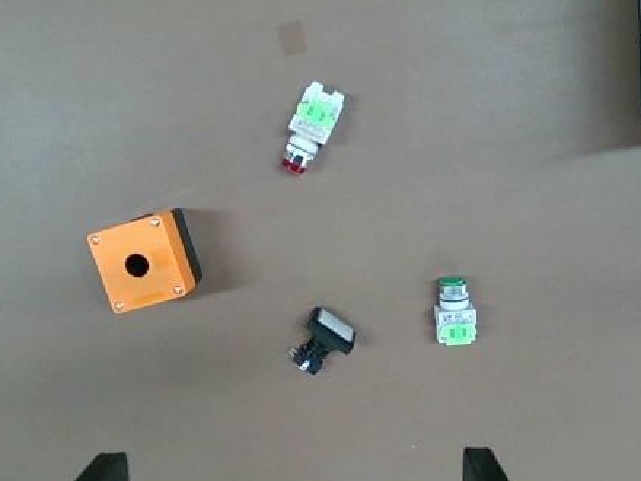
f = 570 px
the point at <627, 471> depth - 58.9cm
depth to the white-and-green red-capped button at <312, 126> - 50.0cm
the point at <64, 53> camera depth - 53.9cm
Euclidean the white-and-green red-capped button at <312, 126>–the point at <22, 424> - 44.6cm
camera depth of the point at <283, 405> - 59.2cm
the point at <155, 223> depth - 51.9cm
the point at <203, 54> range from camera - 53.4cm
